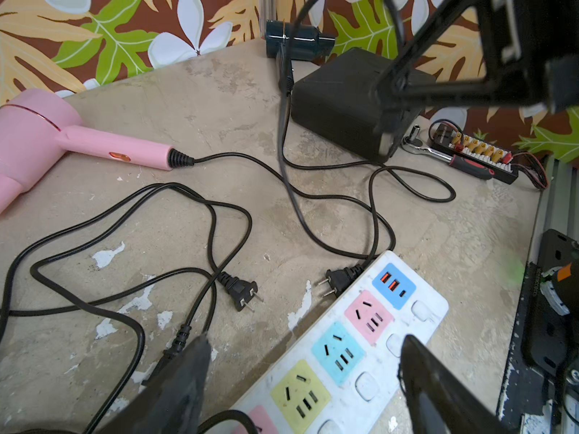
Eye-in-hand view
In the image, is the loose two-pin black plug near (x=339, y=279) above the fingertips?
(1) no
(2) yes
2
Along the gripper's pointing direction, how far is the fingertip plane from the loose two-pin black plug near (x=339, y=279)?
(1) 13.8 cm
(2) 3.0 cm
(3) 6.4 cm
1
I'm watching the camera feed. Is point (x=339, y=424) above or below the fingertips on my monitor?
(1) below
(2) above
1
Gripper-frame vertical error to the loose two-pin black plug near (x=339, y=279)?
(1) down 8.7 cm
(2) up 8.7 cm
1
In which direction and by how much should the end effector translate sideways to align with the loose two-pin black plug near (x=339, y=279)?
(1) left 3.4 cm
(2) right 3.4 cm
2
